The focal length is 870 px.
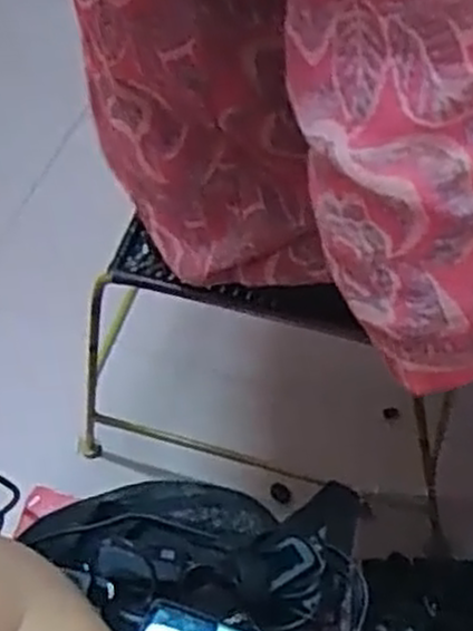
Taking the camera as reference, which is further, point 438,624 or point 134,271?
point 438,624

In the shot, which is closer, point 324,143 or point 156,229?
point 324,143

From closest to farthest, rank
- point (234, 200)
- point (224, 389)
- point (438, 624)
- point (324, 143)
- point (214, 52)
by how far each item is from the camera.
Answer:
point (324, 143) < point (214, 52) < point (234, 200) < point (438, 624) < point (224, 389)

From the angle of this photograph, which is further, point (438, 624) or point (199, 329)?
point (199, 329)

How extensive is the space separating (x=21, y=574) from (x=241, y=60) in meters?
0.284

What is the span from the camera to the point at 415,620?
81.1cm

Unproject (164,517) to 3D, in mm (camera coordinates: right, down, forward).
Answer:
(-60, 170, 730)

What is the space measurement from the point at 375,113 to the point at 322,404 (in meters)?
0.683

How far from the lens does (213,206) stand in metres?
0.552

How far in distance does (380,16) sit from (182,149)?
9.86 inches

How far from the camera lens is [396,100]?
1.001ft

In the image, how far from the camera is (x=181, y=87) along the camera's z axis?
1.598 feet

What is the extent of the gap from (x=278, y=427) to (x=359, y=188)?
67.5 cm

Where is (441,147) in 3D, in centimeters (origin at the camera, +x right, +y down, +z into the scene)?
(7.3, -5.9, 30.8)

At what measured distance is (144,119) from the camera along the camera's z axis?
20.67 inches

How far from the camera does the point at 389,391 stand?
37.12 inches

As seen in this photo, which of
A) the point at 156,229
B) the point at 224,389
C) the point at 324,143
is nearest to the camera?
the point at 324,143

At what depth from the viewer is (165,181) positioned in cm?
56.6

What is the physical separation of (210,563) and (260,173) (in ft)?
1.115

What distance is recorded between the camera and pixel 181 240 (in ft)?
1.939

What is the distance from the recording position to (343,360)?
0.975m

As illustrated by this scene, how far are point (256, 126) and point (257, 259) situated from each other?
9.4cm

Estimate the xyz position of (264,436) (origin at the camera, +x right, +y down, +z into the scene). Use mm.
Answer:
(33, 137, 979)
